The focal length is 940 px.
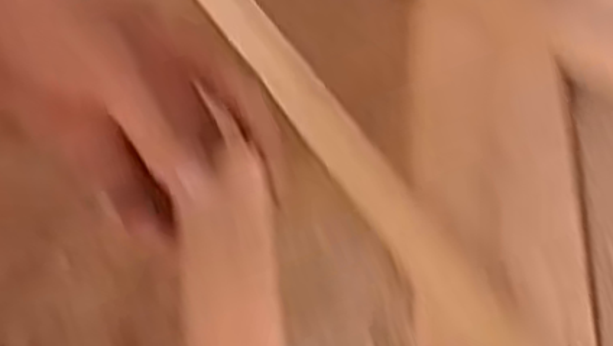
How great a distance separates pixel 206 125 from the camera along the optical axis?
39.9 centimetres

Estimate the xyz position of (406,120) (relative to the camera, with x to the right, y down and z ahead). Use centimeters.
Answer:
(7.5, -3.9, 70.5)

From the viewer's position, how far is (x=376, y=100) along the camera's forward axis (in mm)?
727

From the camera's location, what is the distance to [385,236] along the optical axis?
0.657 m

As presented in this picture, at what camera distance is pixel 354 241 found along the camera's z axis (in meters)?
0.651

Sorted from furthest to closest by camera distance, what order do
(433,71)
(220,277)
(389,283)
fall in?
(433,71), (389,283), (220,277)

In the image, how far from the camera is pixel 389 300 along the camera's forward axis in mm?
629

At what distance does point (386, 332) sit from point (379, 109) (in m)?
0.181

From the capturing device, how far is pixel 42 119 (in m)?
0.379

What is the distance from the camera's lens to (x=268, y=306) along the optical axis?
1.256 ft

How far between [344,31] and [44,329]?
0.314m

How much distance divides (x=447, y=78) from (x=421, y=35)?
49 millimetres

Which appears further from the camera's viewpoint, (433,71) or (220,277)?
(433,71)

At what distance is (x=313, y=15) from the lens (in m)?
0.793

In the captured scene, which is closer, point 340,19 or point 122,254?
point 122,254

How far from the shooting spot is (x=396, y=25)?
2.490 feet

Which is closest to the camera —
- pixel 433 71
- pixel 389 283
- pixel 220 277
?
pixel 220 277

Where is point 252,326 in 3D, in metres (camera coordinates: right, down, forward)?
(-0.020, 0.058, 0.379)

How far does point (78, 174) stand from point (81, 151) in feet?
0.054

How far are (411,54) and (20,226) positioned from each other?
0.306 m

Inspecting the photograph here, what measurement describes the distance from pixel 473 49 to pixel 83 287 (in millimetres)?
333

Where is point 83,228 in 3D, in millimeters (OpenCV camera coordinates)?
(-148, 35, 676)
